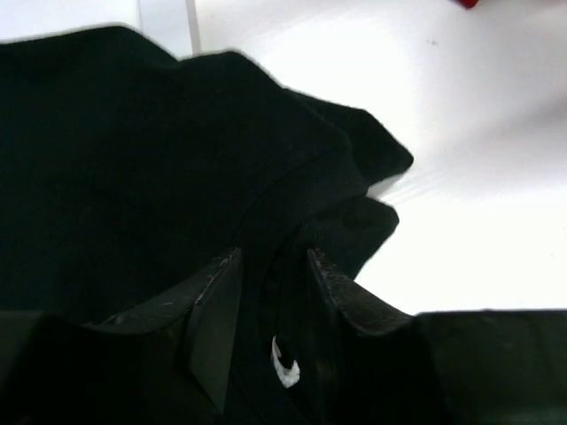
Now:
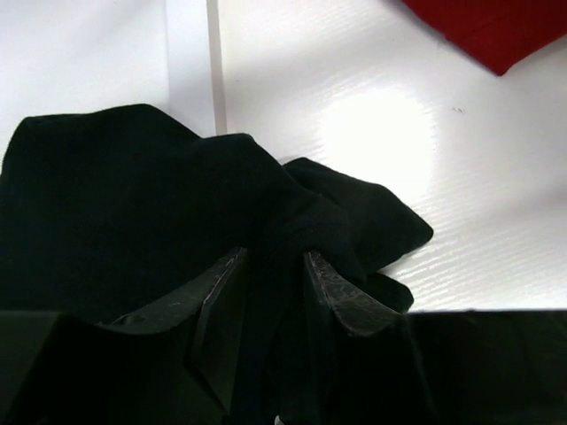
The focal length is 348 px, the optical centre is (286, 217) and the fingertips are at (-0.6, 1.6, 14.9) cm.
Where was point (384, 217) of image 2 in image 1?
[369, 144]
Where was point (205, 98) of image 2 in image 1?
[178, 13]
